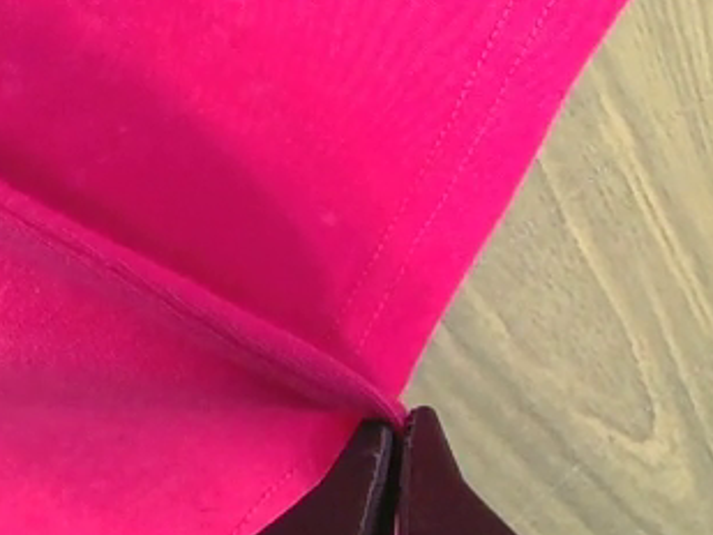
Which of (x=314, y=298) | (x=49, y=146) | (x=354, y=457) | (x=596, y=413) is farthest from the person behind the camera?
(x=596, y=413)

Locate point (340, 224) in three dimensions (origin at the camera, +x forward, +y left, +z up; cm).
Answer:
(18.2, 0.3, 0.8)

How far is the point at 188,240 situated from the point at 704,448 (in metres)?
0.158

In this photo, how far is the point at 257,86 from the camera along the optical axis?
16.6 cm

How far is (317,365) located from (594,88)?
83 millimetres

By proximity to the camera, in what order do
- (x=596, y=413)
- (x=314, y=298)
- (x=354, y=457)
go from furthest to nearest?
(x=596, y=413) → (x=314, y=298) → (x=354, y=457)

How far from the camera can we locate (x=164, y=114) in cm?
16.4

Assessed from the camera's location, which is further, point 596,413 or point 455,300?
point 596,413

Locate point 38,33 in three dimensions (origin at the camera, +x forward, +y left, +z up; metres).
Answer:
(0.153, 0.051, 0.038)

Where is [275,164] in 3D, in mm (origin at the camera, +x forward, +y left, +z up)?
(173, 15, 19)

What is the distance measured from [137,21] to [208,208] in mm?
35

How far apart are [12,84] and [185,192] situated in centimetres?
3.4

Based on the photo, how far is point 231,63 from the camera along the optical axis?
16.4 cm

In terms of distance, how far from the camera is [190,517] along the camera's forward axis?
0.190 m

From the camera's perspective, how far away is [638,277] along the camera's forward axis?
214 millimetres

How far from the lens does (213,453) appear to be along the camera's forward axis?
0.612 feet

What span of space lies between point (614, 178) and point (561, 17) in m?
0.041

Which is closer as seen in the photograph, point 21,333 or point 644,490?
point 21,333

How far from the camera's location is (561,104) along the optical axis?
0.190 m

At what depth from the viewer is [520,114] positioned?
185mm

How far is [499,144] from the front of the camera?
7.32 inches

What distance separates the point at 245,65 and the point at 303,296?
0.154 feet

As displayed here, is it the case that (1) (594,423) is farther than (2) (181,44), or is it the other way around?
(1) (594,423)
